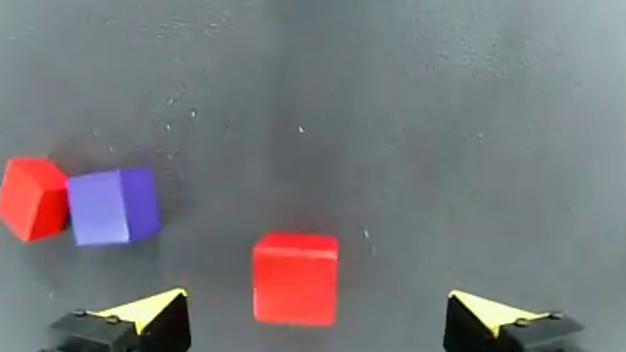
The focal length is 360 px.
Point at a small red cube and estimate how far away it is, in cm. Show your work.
Position in the image: (293, 264)
Endpoints: (254, 280), (335, 280)
Apparent span = 335 - 254 = 81 px
Real span ≈ 3.0 cm
Distance from the camera = focal length · real span / apparent span = 360 · 3.0 / 81 = 13.3 cm
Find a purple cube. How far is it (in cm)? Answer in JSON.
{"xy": [114, 202], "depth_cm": 12.6}
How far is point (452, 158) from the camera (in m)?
0.15
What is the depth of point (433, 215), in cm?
15.5
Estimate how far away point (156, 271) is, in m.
0.16
